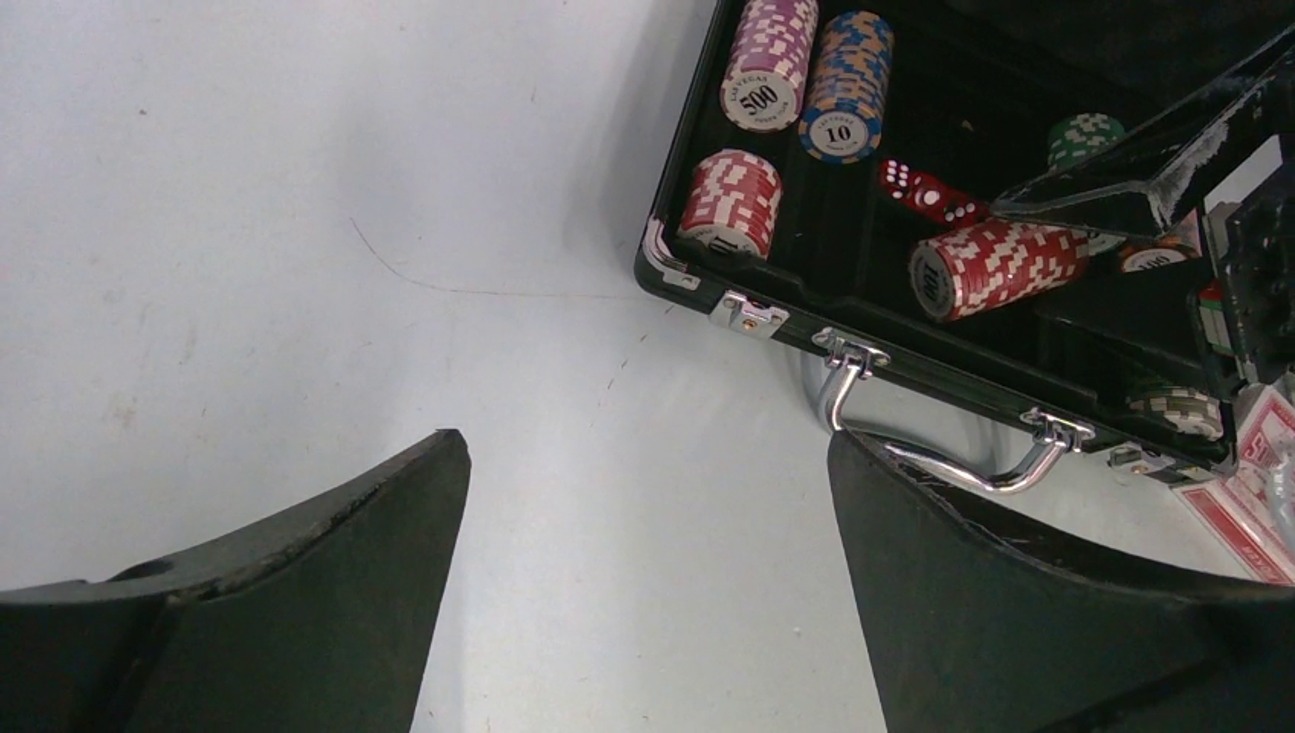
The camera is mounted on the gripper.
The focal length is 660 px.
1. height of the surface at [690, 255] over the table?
3.6 cm
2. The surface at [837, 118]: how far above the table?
3.7 cm
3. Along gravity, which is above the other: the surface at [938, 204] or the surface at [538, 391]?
the surface at [938, 204]
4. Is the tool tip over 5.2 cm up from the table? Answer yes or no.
yes
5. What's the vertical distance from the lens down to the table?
25.4 cm
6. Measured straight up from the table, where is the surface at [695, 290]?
2.7 cm
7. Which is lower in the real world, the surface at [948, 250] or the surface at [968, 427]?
the surface at [968, 427]
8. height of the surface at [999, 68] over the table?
4.1 cm
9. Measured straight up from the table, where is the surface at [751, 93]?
3.2 cm
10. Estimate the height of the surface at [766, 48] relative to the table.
4.7 cm
